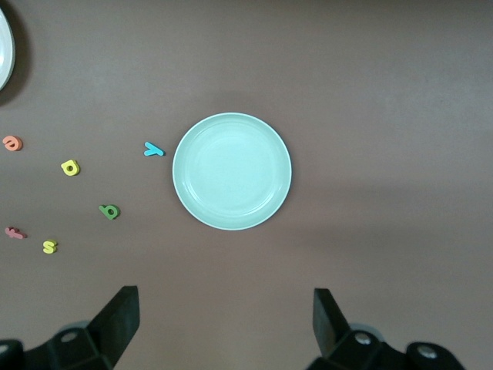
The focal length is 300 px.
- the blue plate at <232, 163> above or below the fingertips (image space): Above.
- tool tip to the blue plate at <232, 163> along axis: 36 centimetres.
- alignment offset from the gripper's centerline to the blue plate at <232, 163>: Left 1 centimetre; up 6 centimetres.
